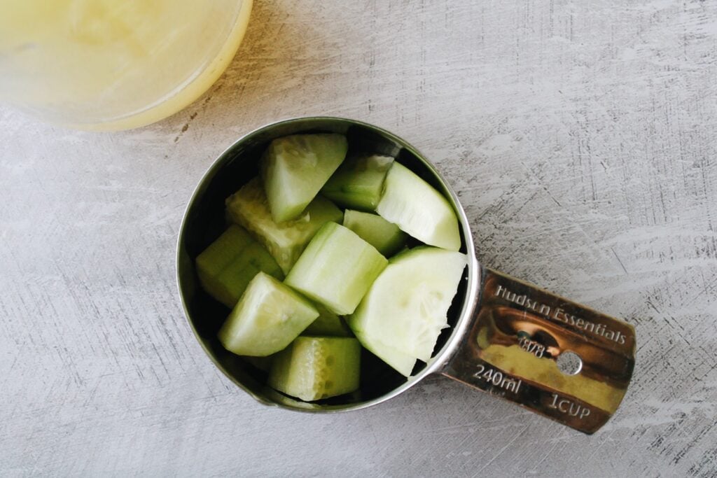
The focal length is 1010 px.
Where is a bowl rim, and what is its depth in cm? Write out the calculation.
Location: (468, 242)
Edge pixels: (195, 188), (465, 332)
Size in pixels = sqrt((465 - 195)^2 + (332 - 188)^2) = 306 px
Real size ≈ 8.6 cm
Distance from the camera = focal length * real size / size in pixels = 1010 * 8.6 / 306 = 28.4 cm
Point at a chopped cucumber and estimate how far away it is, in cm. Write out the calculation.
Location: (409, 302)
Edge pixels: (370, 350), (451, 252)
Size in pixels = sqrt((451 - 370)^2 + (350 - 252)^2) = 127 px
Real size ≈ 3.6 cm
Distance from the camera = focal length * real size / size in pixels = 1010 * 3.6 / 127 = 28.6 cm
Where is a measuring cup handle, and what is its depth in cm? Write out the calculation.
Location: (545, 353)
Edge pixels: (470, 323), (627, 388)
Size in pixels = sqrt((627 - 470)^2 + (388 - 323)^2) = 170 px
Real size ≈ 4.6 cm
Distance from the camera = focal length * real size / size in pixels = 1010 * 4.6 / 170 = 27.3 cm
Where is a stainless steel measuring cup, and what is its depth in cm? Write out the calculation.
Location: (482, 310)
Edge pixels: (188, 213), (625, 389)
Size in pixels = sqrt((625 - 188)^2 + (389 - 213)^2) = 471 px
Real size ≈ 13.0 cm
Distance from the camera = focal length * real size / size in pixels = 1010 * 13.0 / 471 = 27.9 cm
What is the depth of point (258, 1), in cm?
32.2
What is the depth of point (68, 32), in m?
0.26
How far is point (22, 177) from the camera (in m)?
0.32
